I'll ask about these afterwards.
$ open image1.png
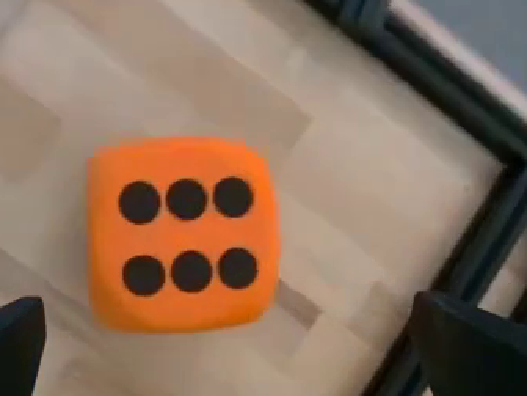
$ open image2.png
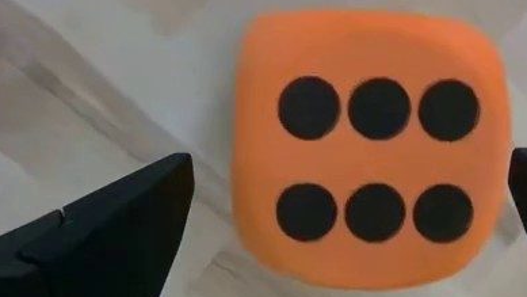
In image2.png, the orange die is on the right.
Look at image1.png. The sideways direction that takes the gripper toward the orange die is left.
